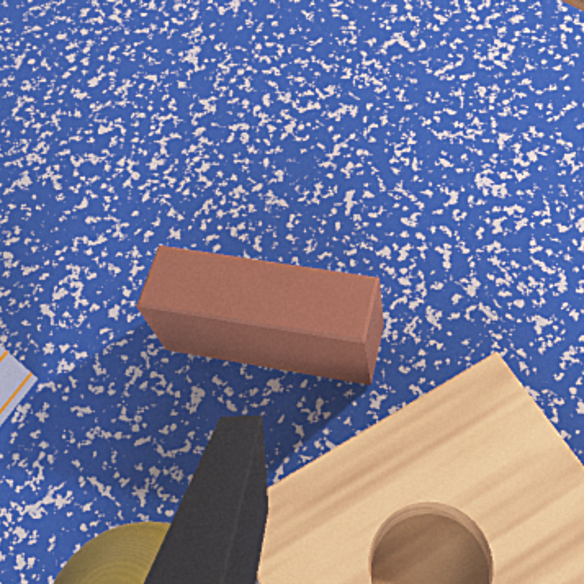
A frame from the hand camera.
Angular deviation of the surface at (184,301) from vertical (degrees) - 88 deg
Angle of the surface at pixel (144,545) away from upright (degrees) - 49 deg
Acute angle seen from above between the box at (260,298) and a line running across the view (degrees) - 14 deg
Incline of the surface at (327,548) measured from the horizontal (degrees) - 0 deg
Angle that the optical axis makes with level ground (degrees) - 61 deg
